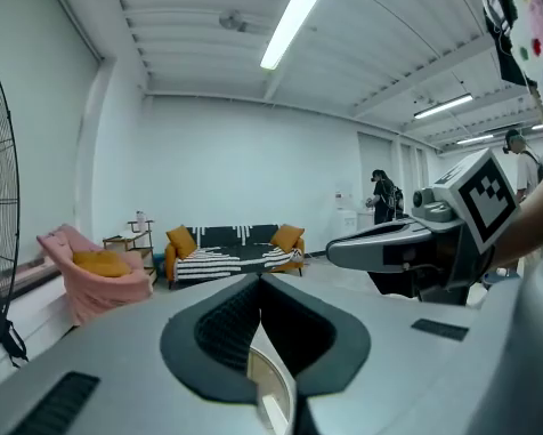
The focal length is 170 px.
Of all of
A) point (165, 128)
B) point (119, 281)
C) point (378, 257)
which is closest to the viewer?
point (378, 257)

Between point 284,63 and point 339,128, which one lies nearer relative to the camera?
point 284,63

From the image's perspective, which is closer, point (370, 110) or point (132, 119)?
point (132, 119)

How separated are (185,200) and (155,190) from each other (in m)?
0.475

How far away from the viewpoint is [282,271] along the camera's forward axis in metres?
2.320

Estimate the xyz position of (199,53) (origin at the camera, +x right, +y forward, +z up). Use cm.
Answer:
(-91.4, 148.1, 207.9)

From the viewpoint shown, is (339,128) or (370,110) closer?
(370,110)

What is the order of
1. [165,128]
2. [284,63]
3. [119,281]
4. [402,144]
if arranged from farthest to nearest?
[402,144]
[165,128]
[284,63]
[119,281]

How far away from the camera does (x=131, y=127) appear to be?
5.657 feet

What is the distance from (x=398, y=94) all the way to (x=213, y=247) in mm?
3786

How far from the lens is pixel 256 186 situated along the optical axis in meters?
2.692

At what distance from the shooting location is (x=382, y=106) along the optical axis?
2798 millimetres

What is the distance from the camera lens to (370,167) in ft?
11.548

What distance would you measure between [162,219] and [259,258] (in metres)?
1.521

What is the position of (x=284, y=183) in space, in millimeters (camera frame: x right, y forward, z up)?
(223, 2840, 571)

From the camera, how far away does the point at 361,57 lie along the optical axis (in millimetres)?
1569

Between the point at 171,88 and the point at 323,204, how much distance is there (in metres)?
3.283

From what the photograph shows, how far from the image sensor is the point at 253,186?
2.681 meters

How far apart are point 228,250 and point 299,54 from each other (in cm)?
279.4

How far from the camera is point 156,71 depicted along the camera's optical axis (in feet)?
5.454

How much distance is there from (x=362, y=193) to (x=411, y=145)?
2.776 metres

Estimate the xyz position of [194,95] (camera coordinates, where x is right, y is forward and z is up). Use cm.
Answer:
(-119.8, 210.7, 188.2)

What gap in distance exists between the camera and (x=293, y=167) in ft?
9.403
